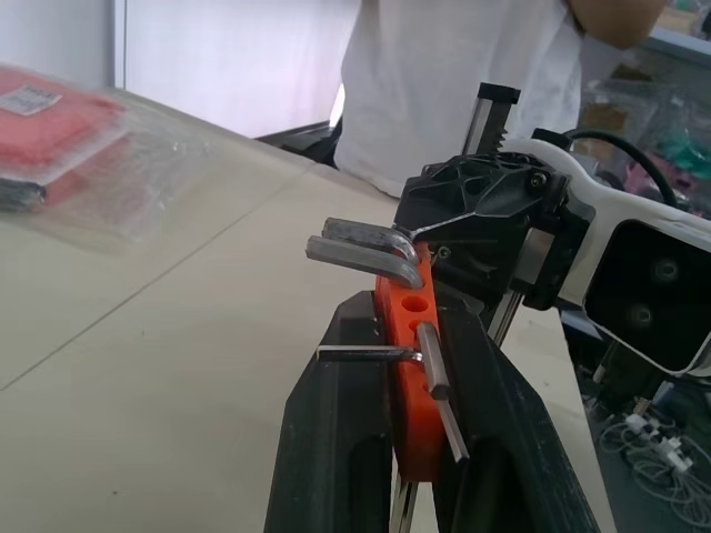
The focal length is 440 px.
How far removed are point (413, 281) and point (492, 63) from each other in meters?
0.648

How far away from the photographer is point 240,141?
0.742m

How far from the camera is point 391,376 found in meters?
0.070

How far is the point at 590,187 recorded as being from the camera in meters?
0.156

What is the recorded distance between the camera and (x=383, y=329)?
0.256 ft

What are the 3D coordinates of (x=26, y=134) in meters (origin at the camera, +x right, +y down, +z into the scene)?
(-0.299, -0.122, 0.397)

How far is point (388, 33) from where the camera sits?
66.4 cm

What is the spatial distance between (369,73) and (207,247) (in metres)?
0.424

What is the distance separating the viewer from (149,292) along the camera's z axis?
0.359 metres

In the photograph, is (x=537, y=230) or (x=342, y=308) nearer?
(x=342, y=308)

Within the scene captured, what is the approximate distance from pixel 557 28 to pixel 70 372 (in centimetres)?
67.3

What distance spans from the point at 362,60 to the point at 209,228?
0.405 meters

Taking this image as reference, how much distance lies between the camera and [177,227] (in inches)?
17.74

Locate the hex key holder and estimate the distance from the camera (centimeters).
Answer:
[408,383], 6.5 centimeters

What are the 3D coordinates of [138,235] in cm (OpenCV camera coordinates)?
(-20.6, -3.1, 41.7)

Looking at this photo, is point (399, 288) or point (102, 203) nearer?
point (399, 288)

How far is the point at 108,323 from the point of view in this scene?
0.318 meters

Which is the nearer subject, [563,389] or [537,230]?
[537,230]
